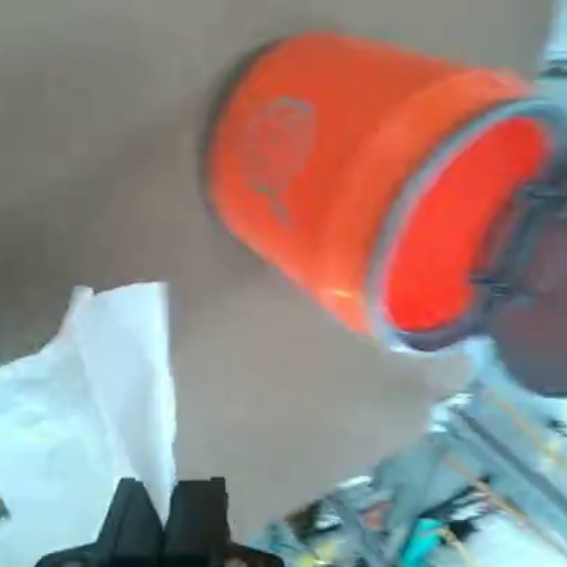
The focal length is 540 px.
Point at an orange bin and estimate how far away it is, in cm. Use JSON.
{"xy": [369, 162], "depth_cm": 29.3}
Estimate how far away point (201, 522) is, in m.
0.122
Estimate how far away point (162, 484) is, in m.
0.144
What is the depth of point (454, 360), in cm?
77.2
